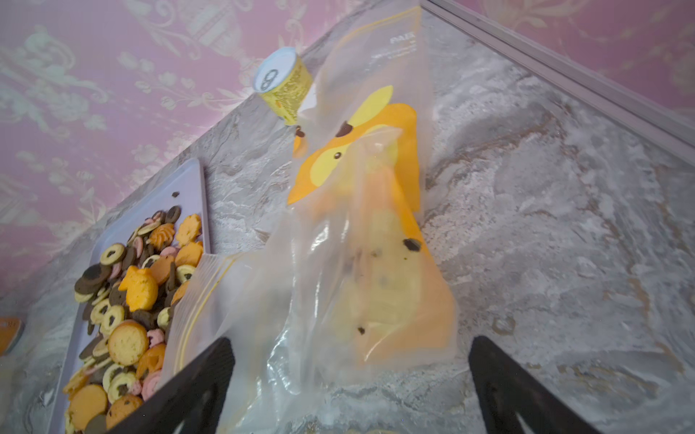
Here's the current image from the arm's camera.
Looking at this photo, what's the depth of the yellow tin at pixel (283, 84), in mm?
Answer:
312 mm
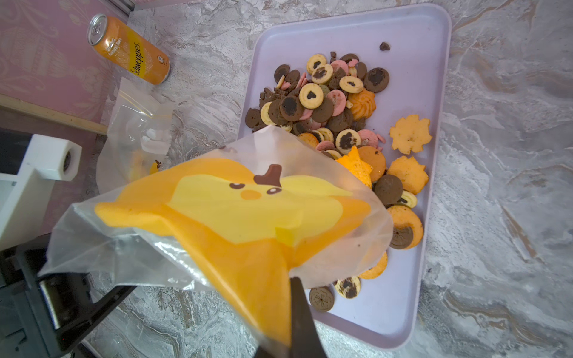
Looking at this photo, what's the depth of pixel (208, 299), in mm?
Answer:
323 mm
